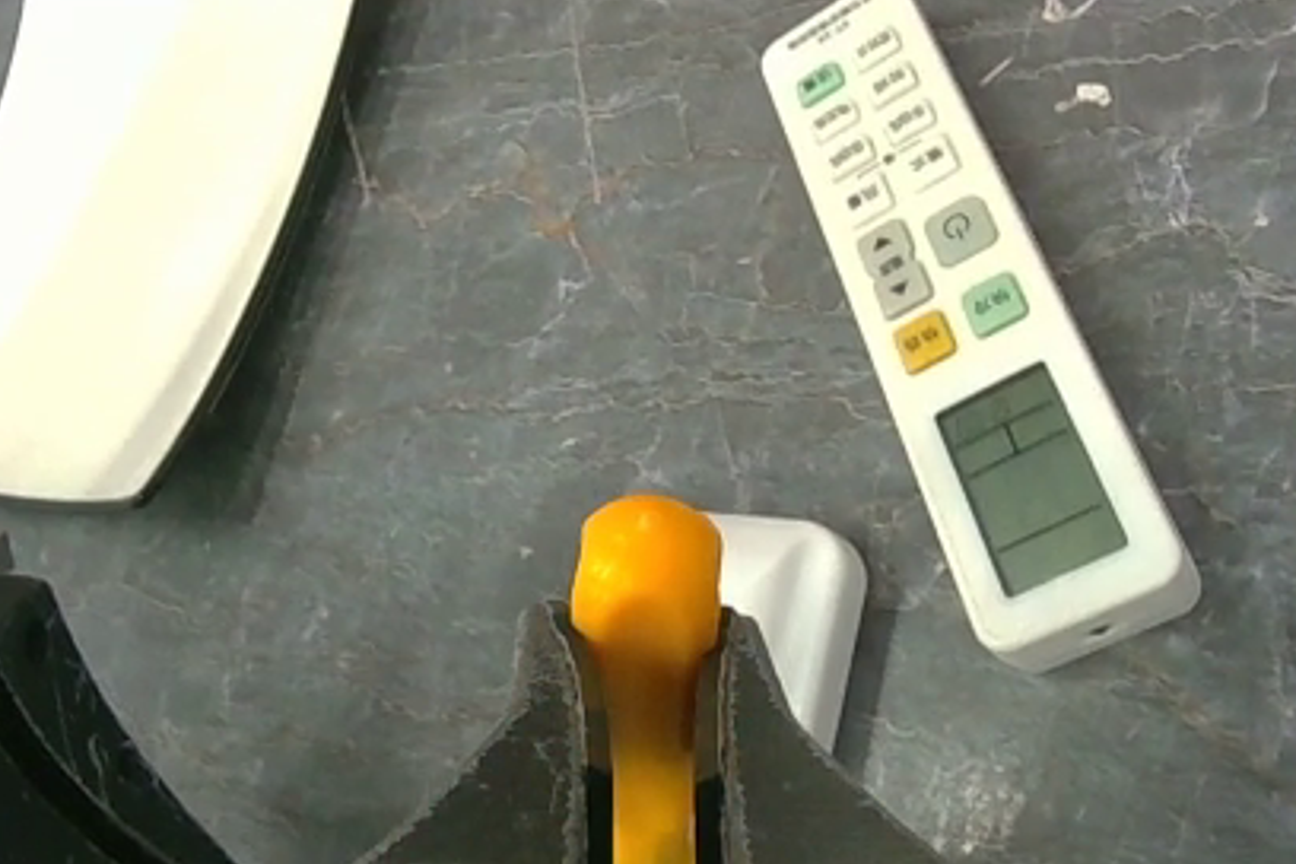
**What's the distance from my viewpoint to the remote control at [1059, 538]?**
20.4 cm

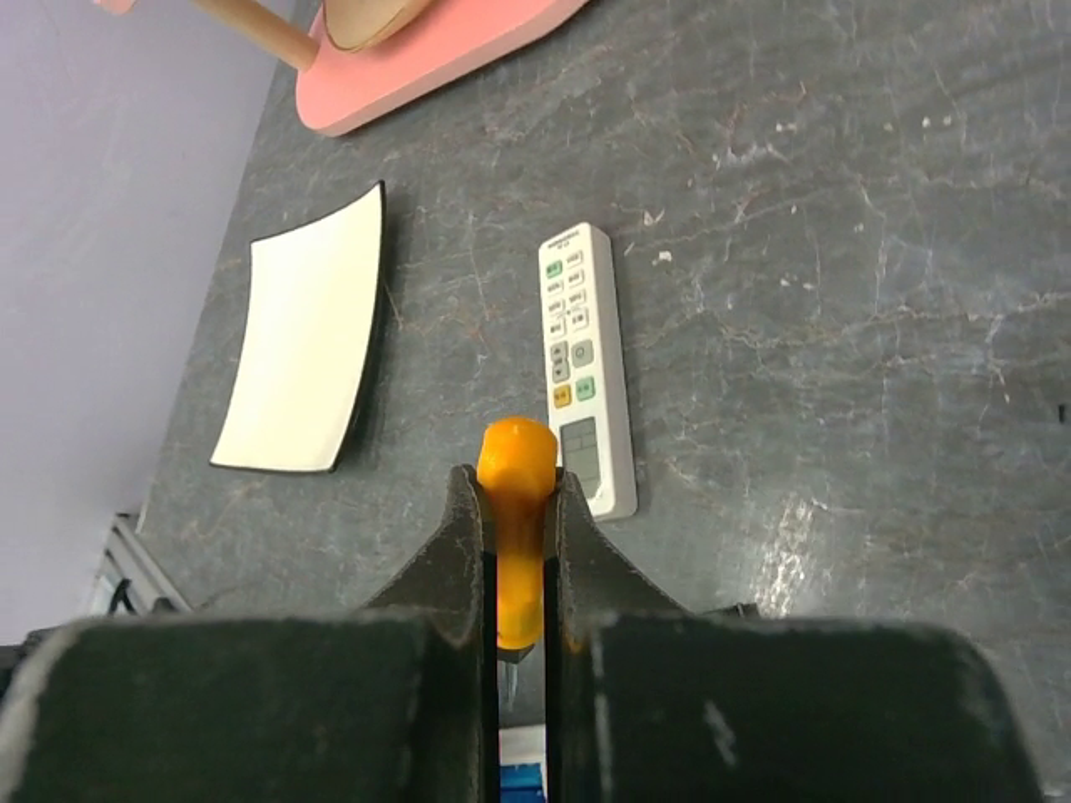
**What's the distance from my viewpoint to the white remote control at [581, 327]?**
31.8 cm

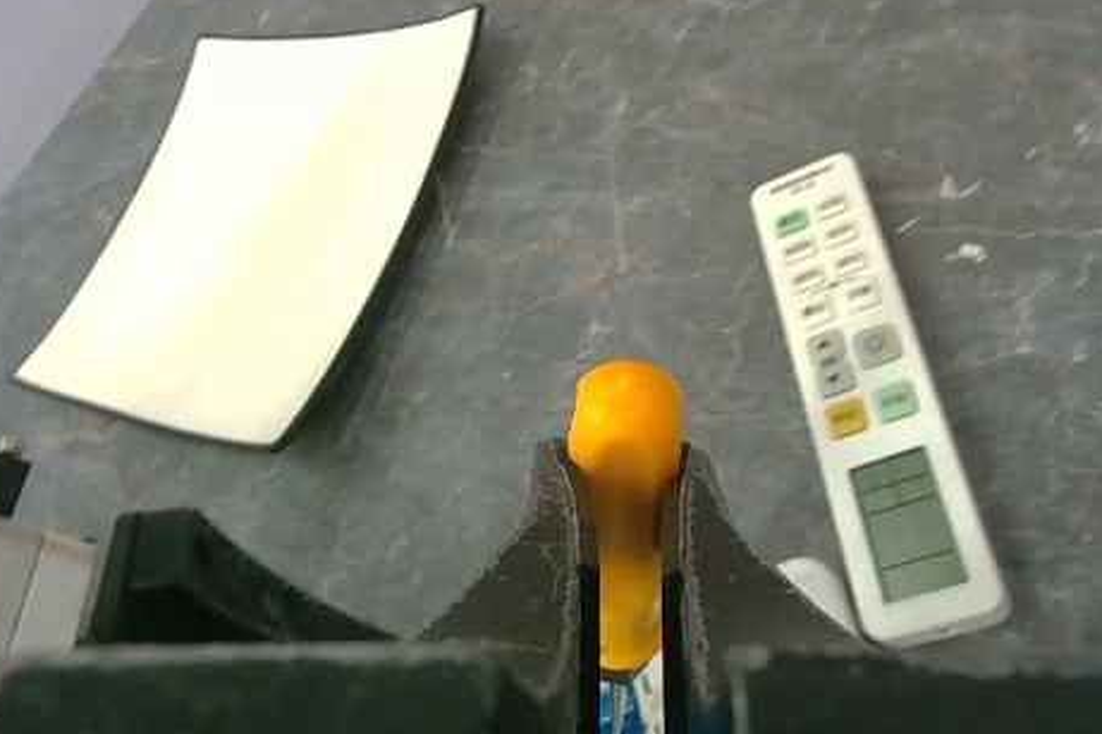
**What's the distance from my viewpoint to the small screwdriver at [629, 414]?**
12.6 cm

